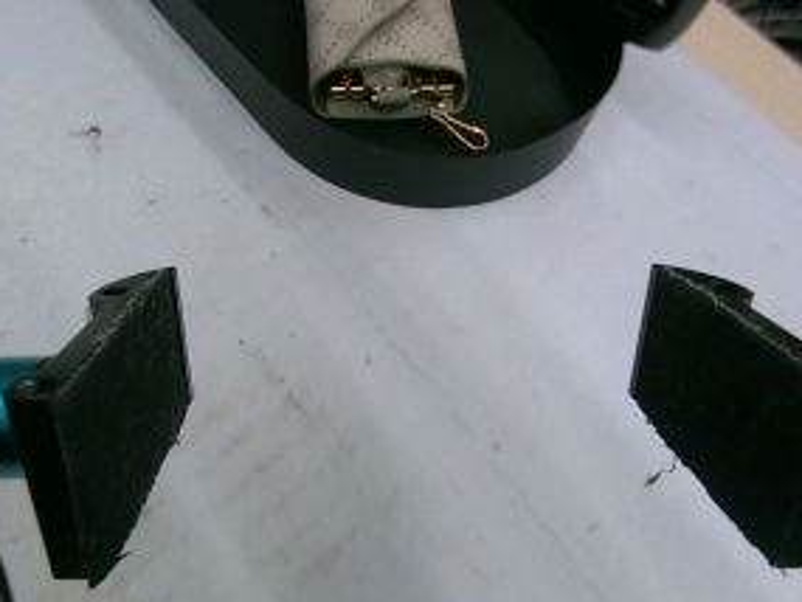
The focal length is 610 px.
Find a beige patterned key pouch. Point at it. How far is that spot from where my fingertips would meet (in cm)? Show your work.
Where the fingertips would meet: pixel (410, 372), depth ~ 11.2 cm
Beige patterned key pouch: pixel (386, 49), depth ~ 22.2 cm
Ahead = object depth - fingertip depth = 22.2 - 11.2 = 11.0 cm
Right of the fingertips ~ 0.0 cm
Down from the fingertips ~ -11.1 cm
Straight-line distance = sqrt(ahead**2 + right**2 + down**2) = sqrt(11.0**2 + 0.0**2 + (-11.1)**2) = 15.6 cm
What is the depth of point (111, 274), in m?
0.207
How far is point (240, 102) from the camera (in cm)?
24.1
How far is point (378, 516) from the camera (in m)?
0.182
